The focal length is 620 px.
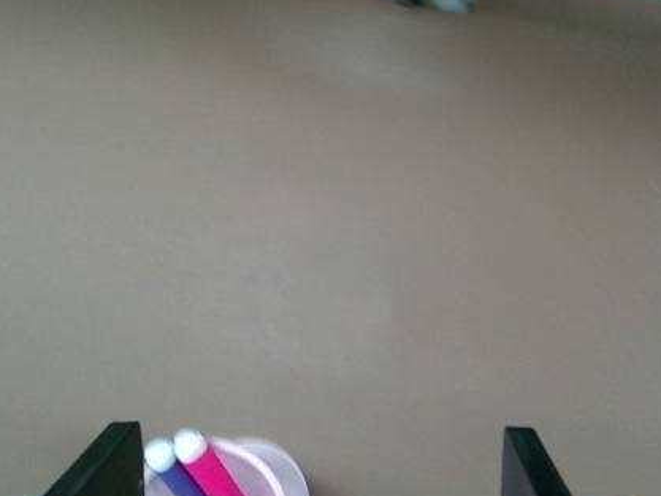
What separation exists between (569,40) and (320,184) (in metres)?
0.233

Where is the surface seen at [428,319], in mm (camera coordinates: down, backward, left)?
(50, -433, -70)

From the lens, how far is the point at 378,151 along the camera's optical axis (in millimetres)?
469

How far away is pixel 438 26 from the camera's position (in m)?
0.492

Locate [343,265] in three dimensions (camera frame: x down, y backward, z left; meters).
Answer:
(0.012, -0.450, -0.010)

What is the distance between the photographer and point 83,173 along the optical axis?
493 mm

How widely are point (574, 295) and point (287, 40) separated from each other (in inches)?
11.93

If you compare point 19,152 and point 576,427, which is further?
point 19,152

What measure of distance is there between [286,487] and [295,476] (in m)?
0.025

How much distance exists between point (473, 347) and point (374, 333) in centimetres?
6.9

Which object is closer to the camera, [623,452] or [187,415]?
[623,452]

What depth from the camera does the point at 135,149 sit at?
493 mm

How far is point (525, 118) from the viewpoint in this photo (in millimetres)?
462

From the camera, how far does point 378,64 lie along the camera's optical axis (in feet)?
1.603

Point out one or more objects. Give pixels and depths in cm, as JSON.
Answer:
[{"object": "magenta pen", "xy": [217, 485], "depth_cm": 31.8}]

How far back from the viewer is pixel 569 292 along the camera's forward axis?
0.425m

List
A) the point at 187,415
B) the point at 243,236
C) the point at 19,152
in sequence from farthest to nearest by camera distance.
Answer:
the point at 19,152, the point at 243,236, the point at 187,415

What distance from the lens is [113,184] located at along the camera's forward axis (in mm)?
488
